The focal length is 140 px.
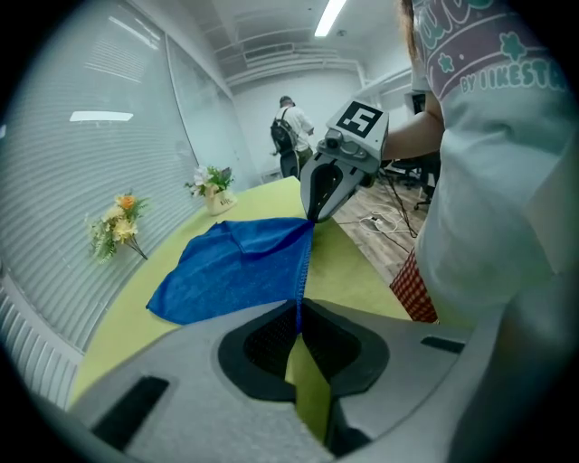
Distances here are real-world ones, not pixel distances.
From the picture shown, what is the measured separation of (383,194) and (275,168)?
195.6 cm

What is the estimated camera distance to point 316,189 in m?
0.206

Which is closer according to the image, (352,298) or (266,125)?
(352,298)

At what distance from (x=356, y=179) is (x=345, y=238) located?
0.088m

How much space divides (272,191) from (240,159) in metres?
1.706

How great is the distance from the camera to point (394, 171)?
2.426 metres

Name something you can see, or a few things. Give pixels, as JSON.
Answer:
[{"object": "person", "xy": [298, 121]}]

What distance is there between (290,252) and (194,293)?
0.152 metres

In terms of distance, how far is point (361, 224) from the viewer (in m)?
1.569

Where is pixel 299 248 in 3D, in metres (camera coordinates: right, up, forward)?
(0.007, -0.023, 0.190)

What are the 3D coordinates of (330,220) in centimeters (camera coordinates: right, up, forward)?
(6.5, 2.1, 24.3)

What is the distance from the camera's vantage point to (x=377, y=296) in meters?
0.111

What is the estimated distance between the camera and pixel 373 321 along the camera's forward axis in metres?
0.063

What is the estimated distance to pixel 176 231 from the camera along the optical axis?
47.9 cm

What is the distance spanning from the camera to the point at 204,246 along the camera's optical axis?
0.847ft

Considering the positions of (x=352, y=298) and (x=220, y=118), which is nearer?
(x=352, y=298)

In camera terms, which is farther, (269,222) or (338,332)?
(269,222)

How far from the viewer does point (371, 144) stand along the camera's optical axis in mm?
147
